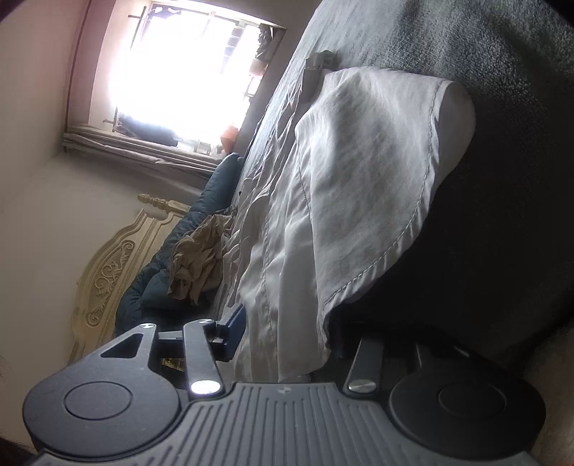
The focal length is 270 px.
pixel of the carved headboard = (114, 272)
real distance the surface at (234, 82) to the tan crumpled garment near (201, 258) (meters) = 2.48
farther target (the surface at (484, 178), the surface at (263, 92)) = surface at (263, 92)
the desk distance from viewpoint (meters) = Not in view.
